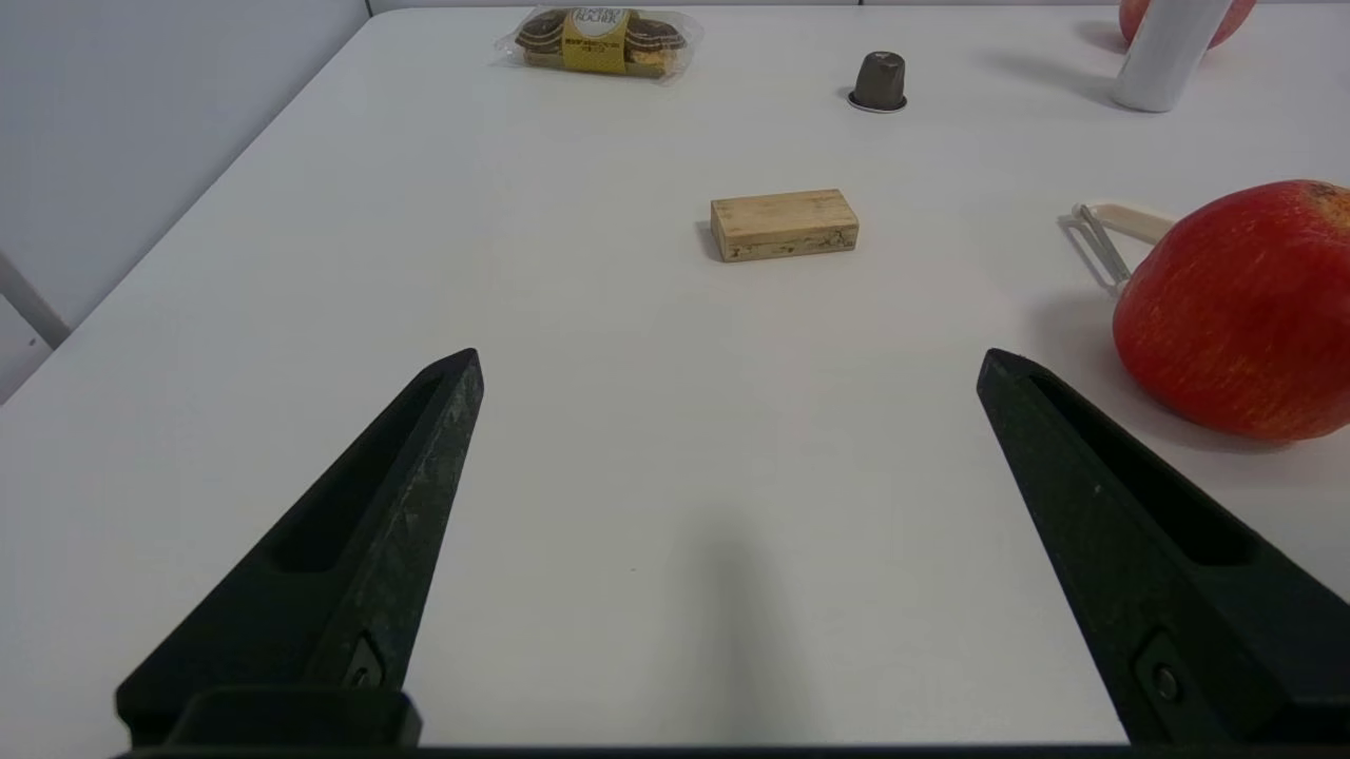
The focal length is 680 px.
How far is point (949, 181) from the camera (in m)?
0.346
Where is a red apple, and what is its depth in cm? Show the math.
Location: (1235, 298)
Edge pixels: (1231, 194), (1231, 432)
Span in pixels = 432 - 194 = 238 px
Real span: about 7.4 cm
Depth = focal length * real span / span in pixels = 680 * 7.4 / 238 = 21.1 cm
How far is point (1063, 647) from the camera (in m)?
0.174
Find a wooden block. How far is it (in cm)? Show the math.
Location: (794, 222)
Edge pixels: (713, 232), (856, 217)
Span in pixels = sqrt((856 - 713)^2 + (232 - 217)^2) = 144 px
Real span: about 6.2 cm
Depth = focal length * real span / span in pixels = 680 * 6.2 / 144 = 29.3 cm
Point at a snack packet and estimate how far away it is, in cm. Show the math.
Location: (606, 40)
Edge pixels: (516, 30), (693, 48)
Span in pixels = sqrt((693 - 516)^2 + (48 - 30)^2) = 178 px
Real span: about 12.0 cm
Depth = focal length * real span / span in pixels = 680 * 12.0 / 178 = 45.8 cm
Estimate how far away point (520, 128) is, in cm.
39.3
